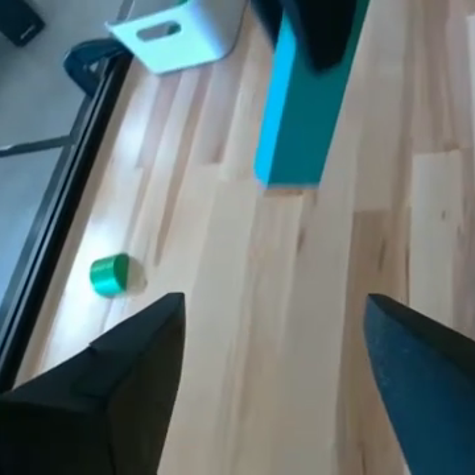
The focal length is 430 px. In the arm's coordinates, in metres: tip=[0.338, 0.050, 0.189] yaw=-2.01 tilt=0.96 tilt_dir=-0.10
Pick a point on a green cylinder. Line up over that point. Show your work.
Green cylinder: pixel (110, 272)
Spot straight below the gripper: (399, 420)
Error right in the image ≈ -0.235 m
Error up in the image ≈ 0.143 m
Image right, in the arm's axes = (cos(yaw), sin(yaw)) = (cos(-2.01), sin(-2.01)) = (-0.425, -0.905)
Image up, in the arm's axes = (-sin(yaw), cos(yaw)) = (0.905, -0.425)
Move = error right × image right + error up × image up = -0.235 × (-0.425, -0.905) + 0.143 × (0.905, -0.425) = (0.229, 0.152) m
Target = tip + move = (0.338, 0.050) + (0.229, 0.152) = (0.567, 0.202) m
Distance to move = √(0.229² + 0.152²) = 0.275 m
Lined up to begin with (within 0.02 m)? 0.275 ≥ 0.02, so no
